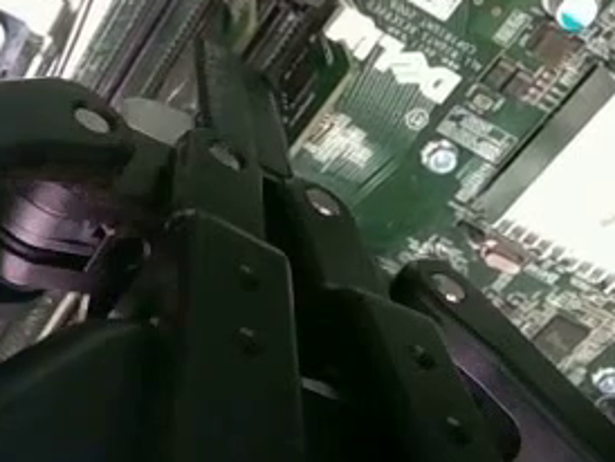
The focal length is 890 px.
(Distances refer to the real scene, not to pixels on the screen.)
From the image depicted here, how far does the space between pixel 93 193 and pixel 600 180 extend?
13.4cm

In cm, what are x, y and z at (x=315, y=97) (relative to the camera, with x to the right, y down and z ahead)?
(0.1, -2.5, 16.8)

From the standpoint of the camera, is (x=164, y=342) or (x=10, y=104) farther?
(x=10, y=104)

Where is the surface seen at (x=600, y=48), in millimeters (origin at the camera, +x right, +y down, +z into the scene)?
(62, -40, 200)

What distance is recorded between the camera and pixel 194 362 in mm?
81

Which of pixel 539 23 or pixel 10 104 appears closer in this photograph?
pixel 10 104

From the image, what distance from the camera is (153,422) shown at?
0.250 ft

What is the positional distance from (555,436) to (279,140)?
6.2 centimetres

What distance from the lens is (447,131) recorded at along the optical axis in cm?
20.9

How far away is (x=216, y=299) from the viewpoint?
91 millimetres

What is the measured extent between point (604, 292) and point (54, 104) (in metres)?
0.170

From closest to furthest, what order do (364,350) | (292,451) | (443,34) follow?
(292,451), (364,350), (443,34)

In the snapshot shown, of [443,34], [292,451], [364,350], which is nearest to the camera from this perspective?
[292,451]

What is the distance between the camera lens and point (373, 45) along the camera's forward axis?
0.194 m

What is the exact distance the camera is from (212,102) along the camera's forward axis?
142 mm

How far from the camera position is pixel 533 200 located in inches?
8.35

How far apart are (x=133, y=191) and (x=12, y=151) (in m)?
0.022

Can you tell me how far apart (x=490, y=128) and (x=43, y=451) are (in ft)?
0.517

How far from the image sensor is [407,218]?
0.729 feet

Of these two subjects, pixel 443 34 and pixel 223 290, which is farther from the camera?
pixel 443 34

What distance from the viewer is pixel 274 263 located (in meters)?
0.105

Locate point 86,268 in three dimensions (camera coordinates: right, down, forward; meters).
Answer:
(-0.029, 0.005, 0.116)

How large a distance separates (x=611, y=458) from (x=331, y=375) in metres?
0.034
